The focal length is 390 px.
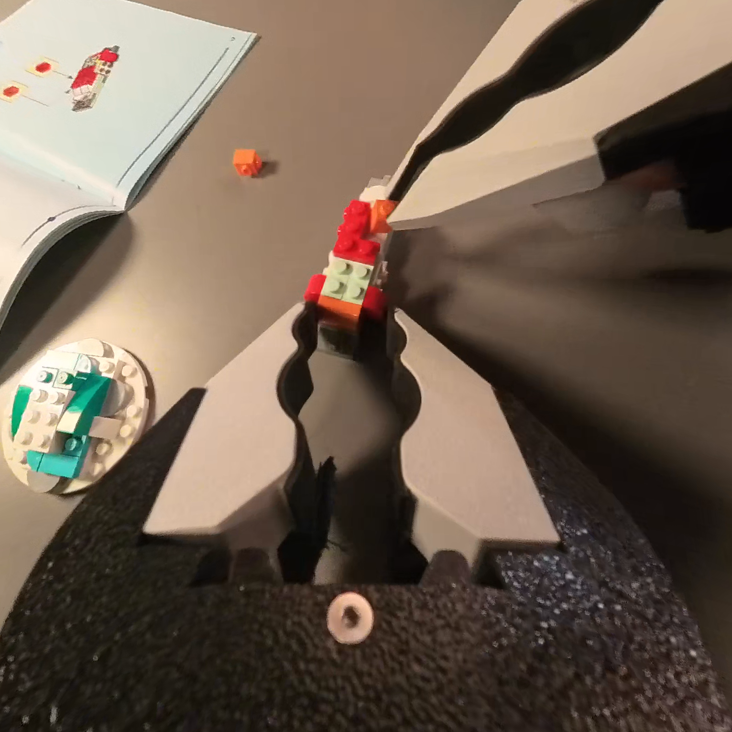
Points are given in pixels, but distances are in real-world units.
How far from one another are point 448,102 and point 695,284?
0.113 m

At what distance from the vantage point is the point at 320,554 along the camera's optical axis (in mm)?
136

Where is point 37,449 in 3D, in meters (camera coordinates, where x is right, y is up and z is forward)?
(-0.123, -0.031, 0.139)

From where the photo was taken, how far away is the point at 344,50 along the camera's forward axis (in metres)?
0.198

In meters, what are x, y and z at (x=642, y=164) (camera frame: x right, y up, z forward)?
(0.062, 0.046, 0.088)

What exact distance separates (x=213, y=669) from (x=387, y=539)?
0.096 m

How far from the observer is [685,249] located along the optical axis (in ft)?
0.498

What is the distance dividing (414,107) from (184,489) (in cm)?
19.5

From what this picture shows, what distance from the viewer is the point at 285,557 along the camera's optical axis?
0.449 ft

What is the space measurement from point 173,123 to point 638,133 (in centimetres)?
21.3

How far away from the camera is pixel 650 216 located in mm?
157

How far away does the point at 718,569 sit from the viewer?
12.5cm

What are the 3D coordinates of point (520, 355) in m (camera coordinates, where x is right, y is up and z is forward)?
(0.057, 0.004, 0.148)

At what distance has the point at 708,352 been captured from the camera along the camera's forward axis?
0.141m

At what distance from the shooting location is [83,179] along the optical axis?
19.0cm

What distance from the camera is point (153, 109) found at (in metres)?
0.199

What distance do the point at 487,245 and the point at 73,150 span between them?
22.0cm

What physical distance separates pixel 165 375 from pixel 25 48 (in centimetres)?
24.4
